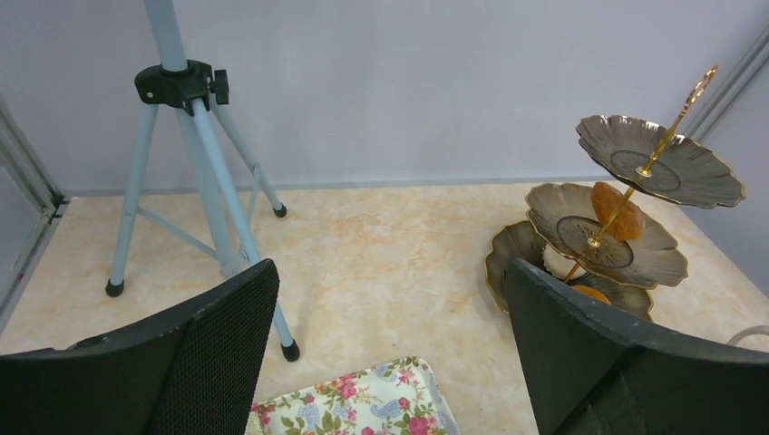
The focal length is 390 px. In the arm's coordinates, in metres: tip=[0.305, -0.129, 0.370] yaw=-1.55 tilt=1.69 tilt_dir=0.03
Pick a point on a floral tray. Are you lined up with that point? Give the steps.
Floral tray: at (380, 401)
Going straight down, the gripper lands: below the image
Error right in the image ≈ 0.035 m
Error up in the image ≈ 0.091 m
Image right, in the arm's axes = (cos(yaw), sin(yaw)) = (cos(-1.55), sin(-1.55)) = (0.021, -1.000)
Image up, in the arm's axes = (-sin(yaw), cos(yaw)) = (1.000, 0.021)
Move = error right × image right + error up × image up = 0.035 × (0.021, -1.000) + 0.091 × (1.000, 0.021) = (0.092, -0.033) m
Goal = tip + move = (0.305, -0.129) + (0.092, -0.033) = (0.397, -0.162) m
Distance to move = √(0.092² + (-0.033)²) = 0.098 m
Lined up (within 0.02 m)? 0.098 ≥ 0.02, so no
